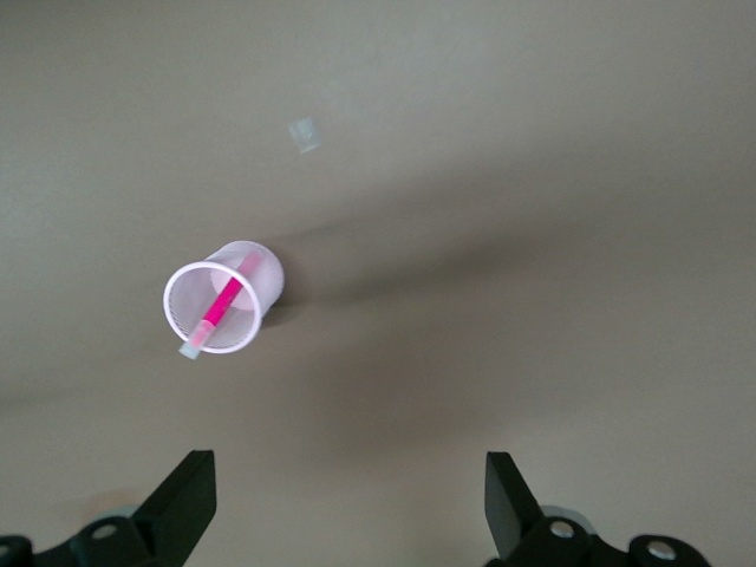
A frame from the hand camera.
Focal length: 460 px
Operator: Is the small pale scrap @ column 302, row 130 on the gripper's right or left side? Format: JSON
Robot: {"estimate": "left"}
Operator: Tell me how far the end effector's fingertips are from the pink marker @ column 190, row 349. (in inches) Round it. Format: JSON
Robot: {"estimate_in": 12}
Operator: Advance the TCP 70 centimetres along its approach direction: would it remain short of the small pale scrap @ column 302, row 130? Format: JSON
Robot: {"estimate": false}
